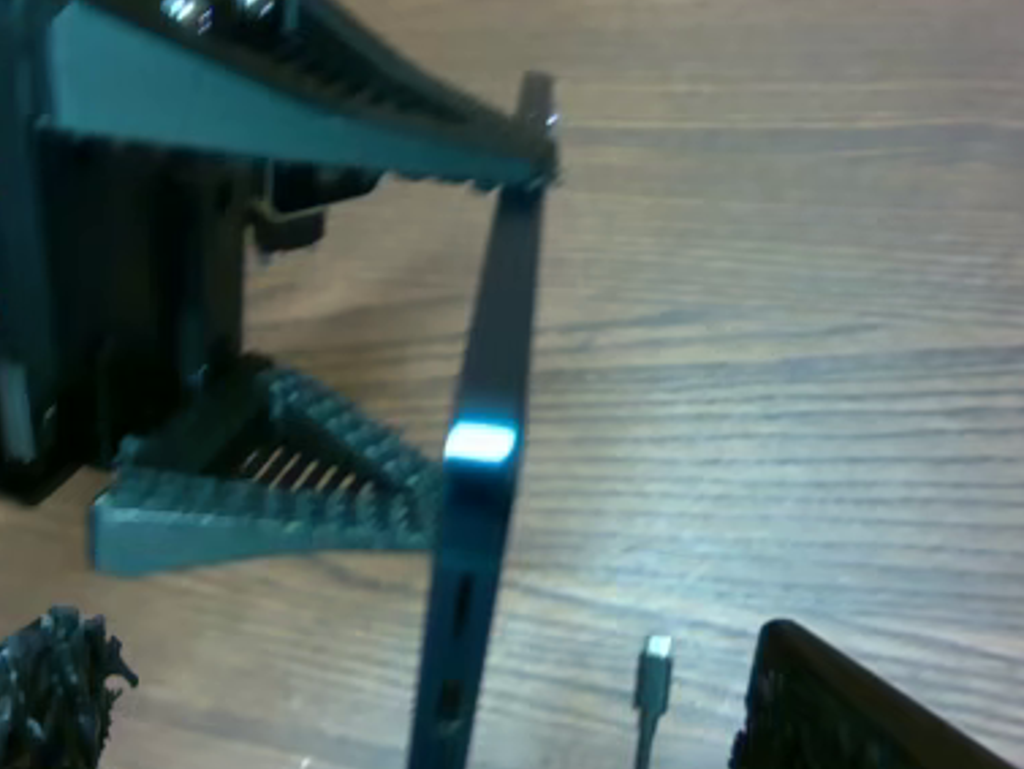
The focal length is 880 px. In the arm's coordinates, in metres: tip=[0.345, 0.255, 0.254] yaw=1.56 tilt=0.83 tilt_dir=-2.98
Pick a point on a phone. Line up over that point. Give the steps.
Phone: at (484, 479)
Going straight down, the gripper lands at: (438, 663)
Offset right in the image: about 0.008 m
Offset up in the image: about 0.017 m
Image right, in the arm's axes = (cos(yaw), sin(yaw)) = (cos(1.56), sin(1.56)) = (0.011, 1.000)
Image up, in the arm's axes = (-sin(yaw), cos(yaw)) = (-1.000, 0.011)
Move = offset right * image right + offset up * image up = 0.008 * (0.011, 1.000) + 0.017 * (-1.000, 0.011) = (-0.017, 0.008) m
Target = tip + move = (0.345, 0.255) + (-0.017, 0.008) = (0.328, 0.263) m
Length of the move = sqrt((-0.017)^2 + 0.008^2) = 0.019 m
Lined up before the move (within 0.02 m)? 0.019 < 0.02, so yes
